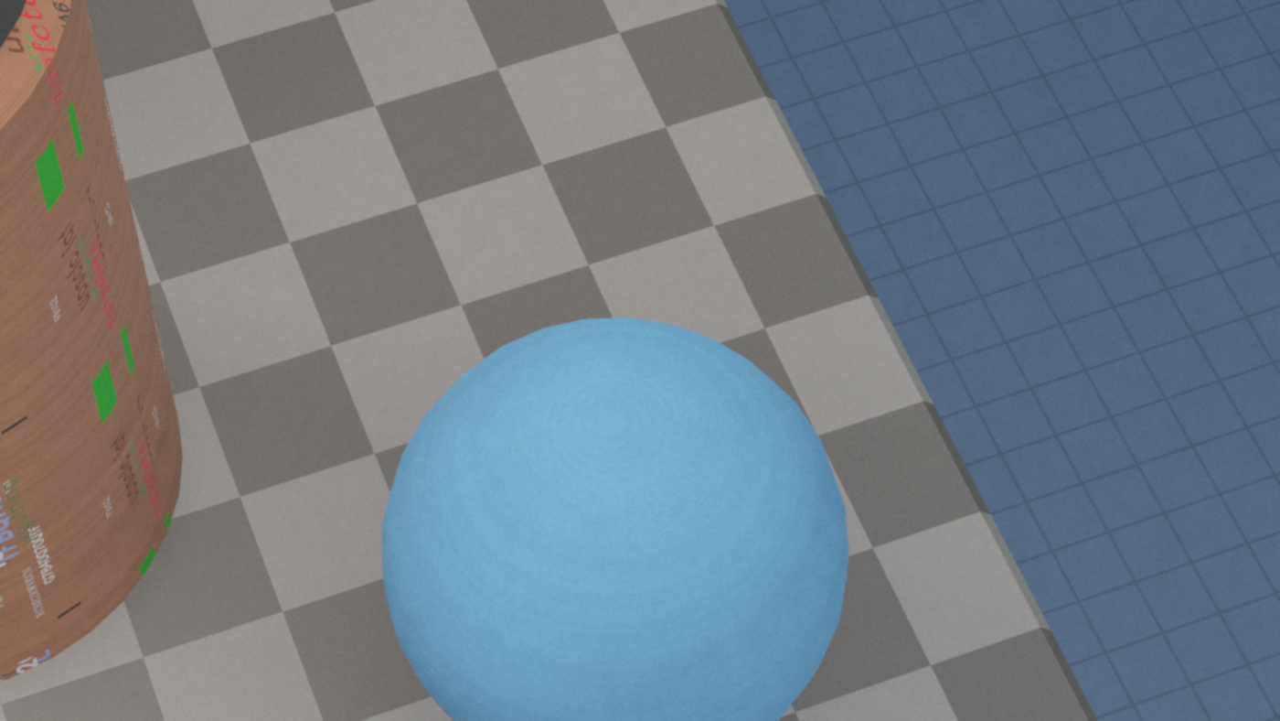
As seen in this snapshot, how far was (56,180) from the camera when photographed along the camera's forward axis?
42.8 centimetres

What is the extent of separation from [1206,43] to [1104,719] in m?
0.330

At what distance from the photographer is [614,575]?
1.453 feet

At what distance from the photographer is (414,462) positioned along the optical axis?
463mm

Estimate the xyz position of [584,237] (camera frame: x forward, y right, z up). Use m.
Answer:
(0.549, -0.009, 0.020)

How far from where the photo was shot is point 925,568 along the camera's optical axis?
0.513 meters

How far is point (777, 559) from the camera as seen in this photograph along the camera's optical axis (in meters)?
0.451

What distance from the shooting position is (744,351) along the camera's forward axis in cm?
53.6

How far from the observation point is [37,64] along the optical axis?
1.359 feet

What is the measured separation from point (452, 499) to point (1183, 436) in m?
0.880

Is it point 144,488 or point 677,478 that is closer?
point 677,478

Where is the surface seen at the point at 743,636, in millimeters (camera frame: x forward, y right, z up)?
(450, 14, -37)

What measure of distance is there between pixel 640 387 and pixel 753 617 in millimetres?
35

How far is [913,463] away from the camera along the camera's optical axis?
524 mm

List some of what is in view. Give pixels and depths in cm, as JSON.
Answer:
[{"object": "ball", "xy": [614, 533], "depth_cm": 44.3}]

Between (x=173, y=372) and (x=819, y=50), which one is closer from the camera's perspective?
(x=173, y=372)

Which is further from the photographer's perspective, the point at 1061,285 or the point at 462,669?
the point at 1061,285

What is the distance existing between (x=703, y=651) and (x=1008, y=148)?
95.2 centimetres
